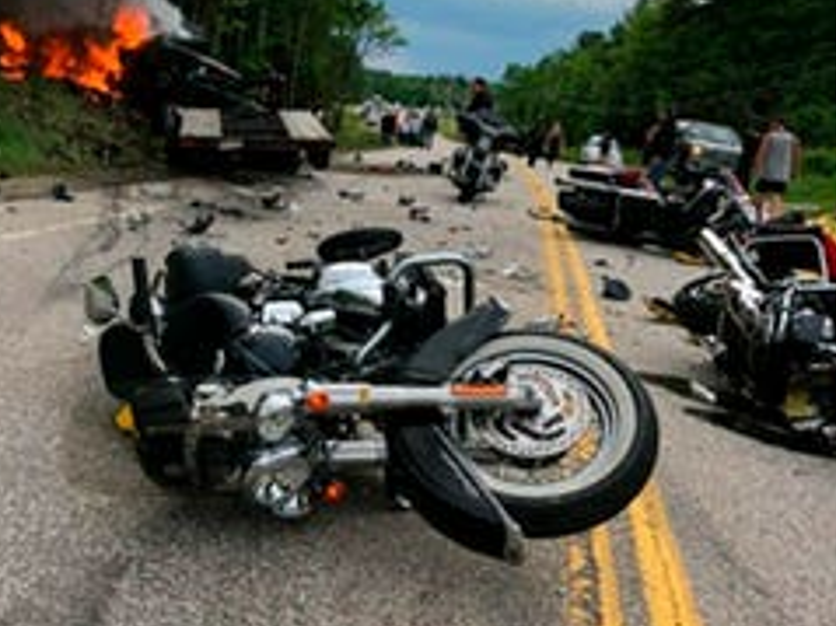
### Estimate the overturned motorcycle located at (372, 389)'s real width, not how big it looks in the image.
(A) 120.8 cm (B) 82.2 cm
(B)

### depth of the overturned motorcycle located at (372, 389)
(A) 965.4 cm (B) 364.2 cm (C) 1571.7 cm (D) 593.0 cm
(B)

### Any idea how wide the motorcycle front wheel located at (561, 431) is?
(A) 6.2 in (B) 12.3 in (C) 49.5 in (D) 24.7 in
(D)

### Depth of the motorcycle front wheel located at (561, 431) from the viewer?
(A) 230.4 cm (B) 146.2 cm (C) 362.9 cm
(C)

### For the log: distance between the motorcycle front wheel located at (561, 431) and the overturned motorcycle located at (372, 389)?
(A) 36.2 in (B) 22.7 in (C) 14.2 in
(B)

